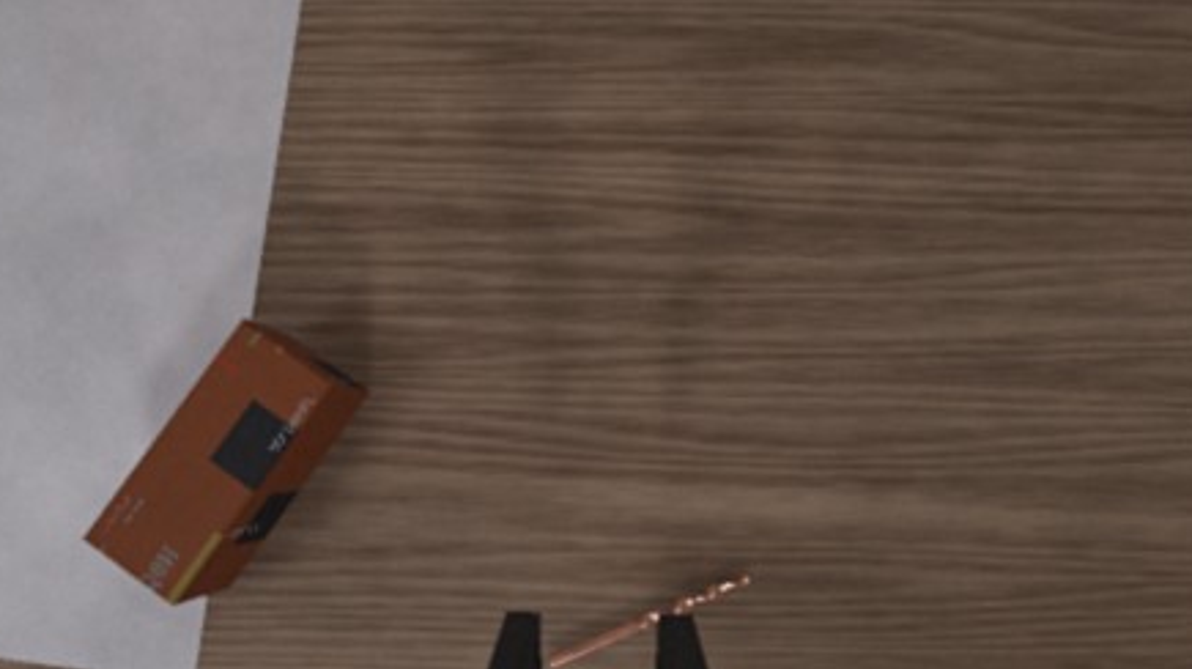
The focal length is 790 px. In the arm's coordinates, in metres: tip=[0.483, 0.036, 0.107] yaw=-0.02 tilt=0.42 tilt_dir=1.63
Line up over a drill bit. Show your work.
Drill bit: at (639, 623)
Where the gripper would land: (605, 610)
Offset right in the picture ≈ 0.010 m
Offset up in the picture ≈ -0.003 m
Picture right, in the arm's axes = (cos(yaw), sin(yaw)) = (cos(-0.02), sin(-0.02)) = (1.000, -0.020)
Picture up, in the arm's axes = (-sin(yaw), cos(yaw)) = (0.020, 1.000)
Move = offset right × picture right + offset up × picture up = 0.010 × (1.000, -0.020) + (-0.003) × (0.020, 1.000) = (0.010, -0.003) m
Goal = tip + move = (0.483, 0.036) + (0.010, -0.003) = (0.493, 0.033) m
Length of the move = √(0.010² + (-0.003)²) = 0.010 m
Lined up before the move (within 0.02 m)? 0.010 < 0.02, so yes
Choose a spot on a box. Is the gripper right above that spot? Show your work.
Box: at (226, 464)
Where the gripper would land: (605, 610)
Offset right in the picture ≈ -0.093 m
Offset up in the picture ≈ 0.039 m
Picture right, in the arm's axes = (cos(yaw), sin(yaw)) = (cos(-0.02), sin(-0.02)) = (1.000, -0.020)
Picture up, in the arm's axes = (-sin(yaw), cos(yaw)) = (0.020, 1.000)
Move = offset right × picture right + offset up × picture up = -0.093 × (1.000, -0.020) + 0.039 × (0.020, 1.000) = (-0.092, 0.041) m
Goal = tip + move = (0.483, 0.036) + (-0.092, 0.041) = (0.391, 0.077) m
Length of the move = √((-0.092)² + 0.041²) = 0.101 m
Lined up (within 0.02 m)? 0.101 ≥ 0.02, so no
